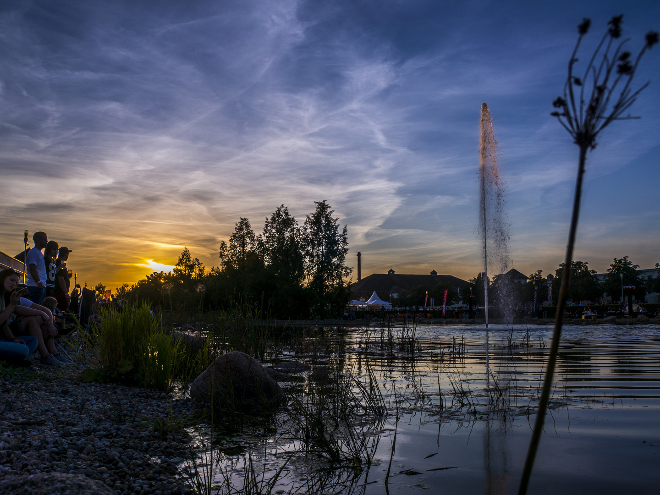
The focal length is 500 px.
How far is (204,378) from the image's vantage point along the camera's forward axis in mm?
6554

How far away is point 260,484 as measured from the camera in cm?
377

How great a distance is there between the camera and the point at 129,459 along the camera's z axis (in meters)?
4.02

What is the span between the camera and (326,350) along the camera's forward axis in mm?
9899

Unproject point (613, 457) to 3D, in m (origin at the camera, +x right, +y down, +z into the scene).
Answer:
(2.47, 1.83, 4.35)

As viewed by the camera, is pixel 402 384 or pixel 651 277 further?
pixel 651 277

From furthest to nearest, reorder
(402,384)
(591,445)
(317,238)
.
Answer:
(317,238)
(402,384)
(591,445)

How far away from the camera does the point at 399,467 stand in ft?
13.8

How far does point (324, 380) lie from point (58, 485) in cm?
388

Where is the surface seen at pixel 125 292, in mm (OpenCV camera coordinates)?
(-3582, 786, 8846)

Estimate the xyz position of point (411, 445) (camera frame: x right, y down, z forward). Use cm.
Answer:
(79, 191, 484)

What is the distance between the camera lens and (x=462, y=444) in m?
4.84

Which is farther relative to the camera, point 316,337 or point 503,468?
point 316,337

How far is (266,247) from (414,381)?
156ft

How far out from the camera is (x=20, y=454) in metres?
3.68

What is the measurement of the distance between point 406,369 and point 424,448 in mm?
5199

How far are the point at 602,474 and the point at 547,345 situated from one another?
1273 centimetres

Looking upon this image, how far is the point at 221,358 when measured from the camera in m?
6.66

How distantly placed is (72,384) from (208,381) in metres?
1.90

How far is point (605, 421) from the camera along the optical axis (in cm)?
550

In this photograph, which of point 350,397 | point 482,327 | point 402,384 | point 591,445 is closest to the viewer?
point 591,445

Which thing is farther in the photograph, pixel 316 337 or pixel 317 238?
pixel 317 238

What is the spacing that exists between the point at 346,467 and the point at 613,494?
6.57ft
